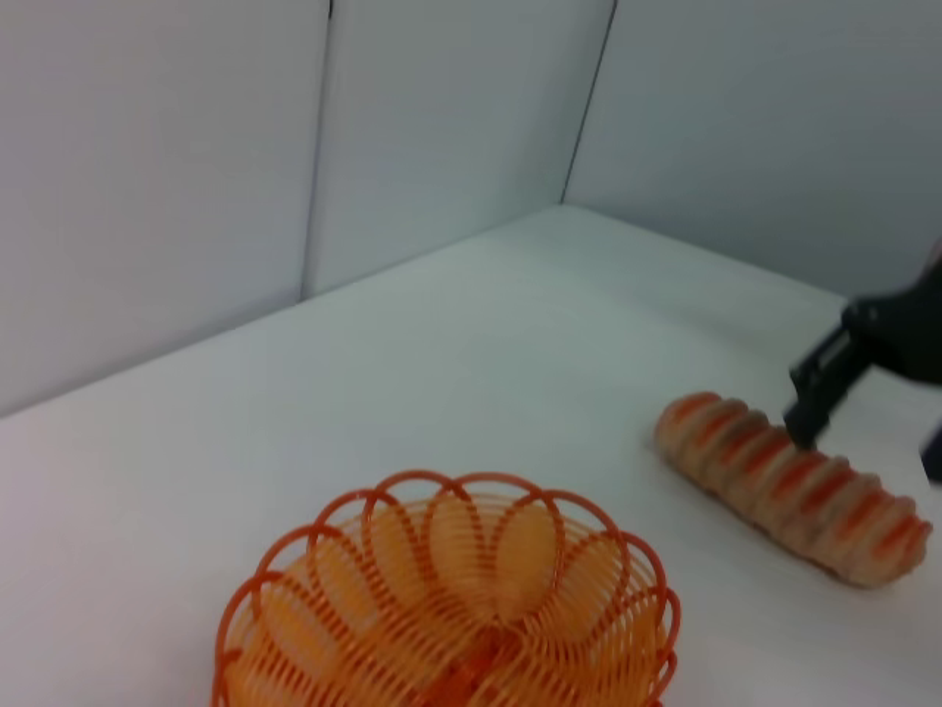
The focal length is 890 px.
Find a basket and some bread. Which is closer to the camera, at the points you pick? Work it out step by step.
Basket: pixel (451, 603), depth ≈ 34.0 cm
Bread: pixel (795, 485), depth ≈ 42.1 cm
Depths: 34.0 < 42.1
Closer to the camera: basket
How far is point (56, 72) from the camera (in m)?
0.364
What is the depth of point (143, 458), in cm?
40.1
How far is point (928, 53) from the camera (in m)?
0.722
